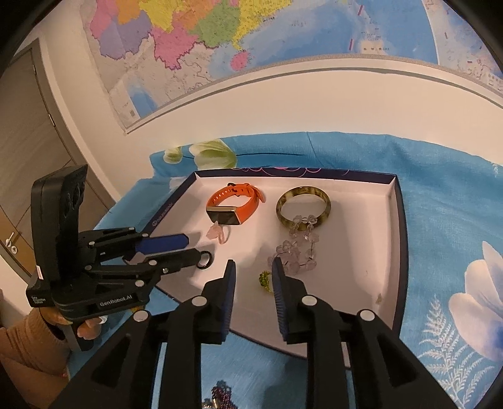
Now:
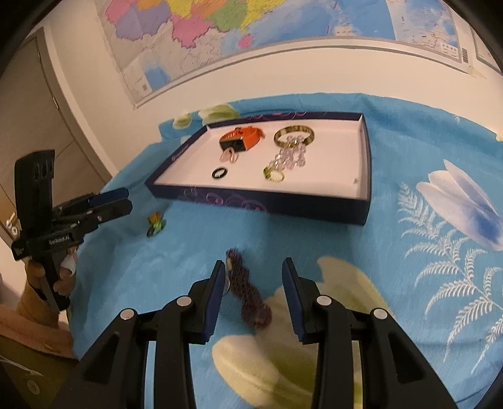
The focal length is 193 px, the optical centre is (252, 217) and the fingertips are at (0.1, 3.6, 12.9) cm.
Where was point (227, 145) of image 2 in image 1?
[216, 216]
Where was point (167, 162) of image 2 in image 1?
[148, 228]
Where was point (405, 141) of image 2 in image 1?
[443, 216]
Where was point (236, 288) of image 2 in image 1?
out of view
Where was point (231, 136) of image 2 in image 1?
[222, 198]
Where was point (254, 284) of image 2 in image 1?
out of view
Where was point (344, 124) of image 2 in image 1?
[370, 187]
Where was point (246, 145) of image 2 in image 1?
[240, 218]
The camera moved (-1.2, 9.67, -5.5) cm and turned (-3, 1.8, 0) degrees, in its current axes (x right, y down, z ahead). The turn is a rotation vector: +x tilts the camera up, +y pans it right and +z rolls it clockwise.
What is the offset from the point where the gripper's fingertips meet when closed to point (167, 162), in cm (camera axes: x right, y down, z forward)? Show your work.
Match in image 1: (148, 228)
Lens distortion: too large to triangulate
Depth by eye ≈ 29.3 cm
Right of the camera ≈ -14.4 cm
Down from the camera ≈ -9.3 cm
Offset = (right, down, depth) - fingertips = (-14.4, -9.3, 29.3) - (0.1, 3.6, 12.9) = (-14.5, -12.9, 16.4) cm
Would closing now pinch that exact spot? no
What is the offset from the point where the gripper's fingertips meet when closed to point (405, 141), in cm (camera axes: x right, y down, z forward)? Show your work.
Match in image 1: (443, 216)
Lens distortion: too large to triangulate
Depth by eye ≈ 19.4 cm
Right of the camera ≈ 21.7 cm
Down from the camera ≈ -10.8 cm
Offset = (right, down, depth) - fingertips = (21.7, -10.8, 19.4) - (0.1, 3.6, 12.9) = (21.6, -14.4, 6.5) cm
Would closing now pinch that exact spot? no
